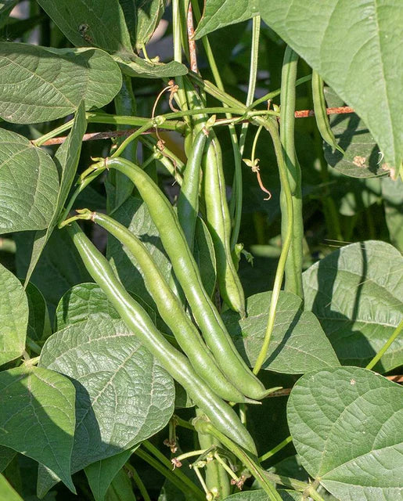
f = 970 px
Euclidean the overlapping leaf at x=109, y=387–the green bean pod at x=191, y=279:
7 centimeters
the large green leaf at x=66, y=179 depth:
48 centimeters
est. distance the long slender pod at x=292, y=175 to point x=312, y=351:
10 centimeters
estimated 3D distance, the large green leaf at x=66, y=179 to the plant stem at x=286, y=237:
12 centimeters
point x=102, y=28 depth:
53 centimeters
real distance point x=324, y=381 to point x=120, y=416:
10 centimeters
